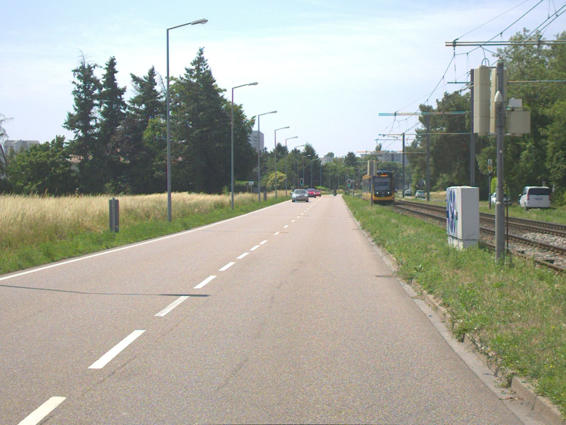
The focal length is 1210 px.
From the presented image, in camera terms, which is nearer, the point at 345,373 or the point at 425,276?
the point at 345,373

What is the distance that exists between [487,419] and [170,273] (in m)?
15.0

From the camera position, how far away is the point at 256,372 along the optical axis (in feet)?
34.2

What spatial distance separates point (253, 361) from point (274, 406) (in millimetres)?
2343

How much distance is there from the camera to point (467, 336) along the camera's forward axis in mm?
12653

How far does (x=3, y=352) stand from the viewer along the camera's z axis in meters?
11.6

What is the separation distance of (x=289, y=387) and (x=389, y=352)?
252cm

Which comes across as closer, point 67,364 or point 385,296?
point 67,364

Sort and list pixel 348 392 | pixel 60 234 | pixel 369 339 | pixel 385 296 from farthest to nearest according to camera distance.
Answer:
pixel 60 234 → pixel 385 296 → pixel 369 339 → pixel 348 392

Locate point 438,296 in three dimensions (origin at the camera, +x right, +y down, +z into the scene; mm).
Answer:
(2213, 1192, 17199)

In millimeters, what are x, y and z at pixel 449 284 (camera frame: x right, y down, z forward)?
(2419, 1044, 17666)

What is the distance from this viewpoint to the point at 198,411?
337 inches

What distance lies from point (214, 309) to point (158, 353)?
4.47 m

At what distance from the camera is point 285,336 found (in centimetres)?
1293

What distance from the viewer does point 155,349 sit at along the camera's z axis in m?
12.0

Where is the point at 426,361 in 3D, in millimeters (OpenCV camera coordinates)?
(1341, 1381, 11305)

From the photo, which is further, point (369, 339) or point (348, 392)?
point (369, 339)

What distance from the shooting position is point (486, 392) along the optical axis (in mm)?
9434

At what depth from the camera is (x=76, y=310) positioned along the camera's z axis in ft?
51.2

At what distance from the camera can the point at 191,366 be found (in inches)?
426

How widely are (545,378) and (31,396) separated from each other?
386 cm

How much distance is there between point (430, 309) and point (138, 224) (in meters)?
29.9

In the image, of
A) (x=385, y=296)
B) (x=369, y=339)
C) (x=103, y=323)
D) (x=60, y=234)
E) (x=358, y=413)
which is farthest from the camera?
(x=60, y=234)
